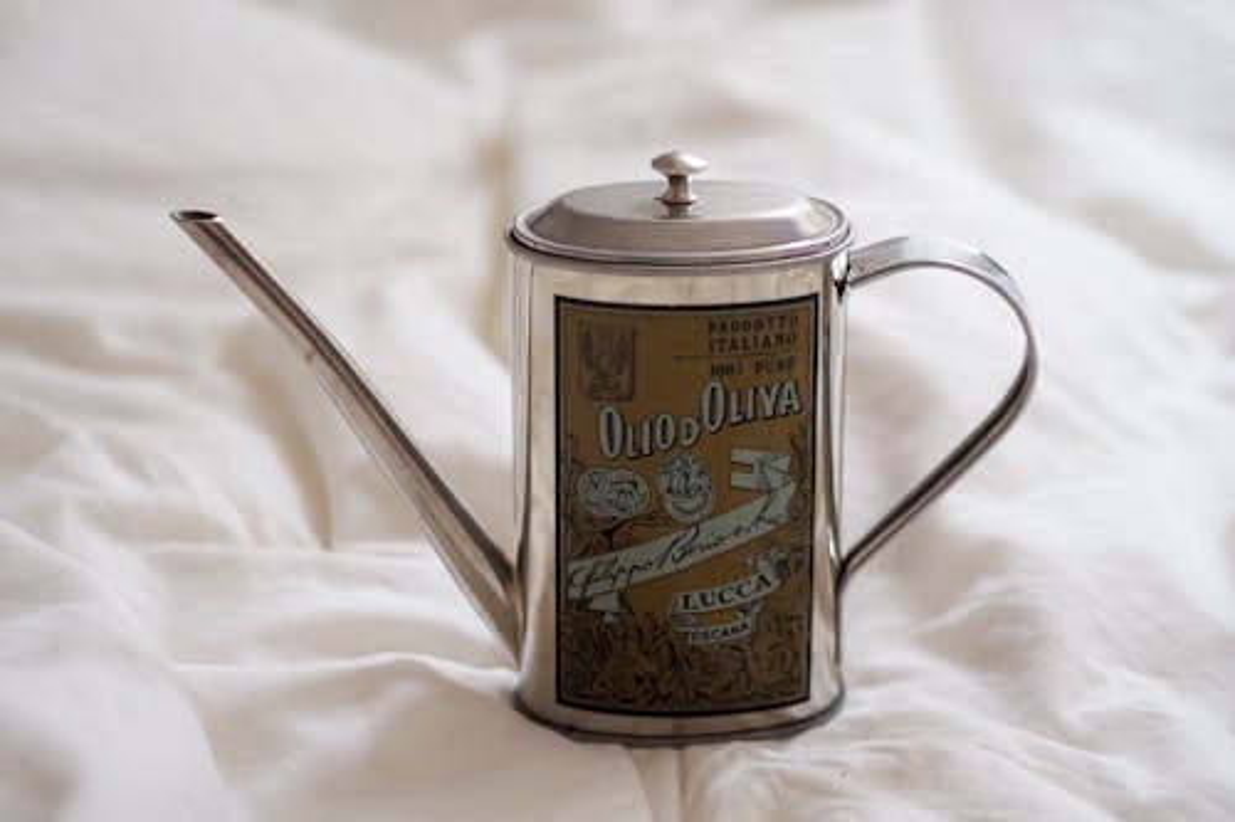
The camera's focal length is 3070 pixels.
1. How far does the silver watering can seen at (x=663, y=448) sit from the decorative label seen at (x=685, y=504) (metres)?
0.017 m
2. How far does the long metal spout seen at (x=374, y=428) sit from the curved metal handle seen at (x=989, y=423) (metres)?
0.169 m
3. How far does the domed lid seen at (x=682, y=220) sit from the point at (x=1211, y=667) (metres)?
0.201 m
4. How far does the point at (x=1055, y=568) sit from the point at (x=761, y=677) (metres)?
0.115 m
5. In this picture, how far from the camera is the domed lid seen at (x=682, y=220) (metres)?
0.792 m
6. Depth to the point at (x=1211, y=667), please. (in metres)
0.855 m
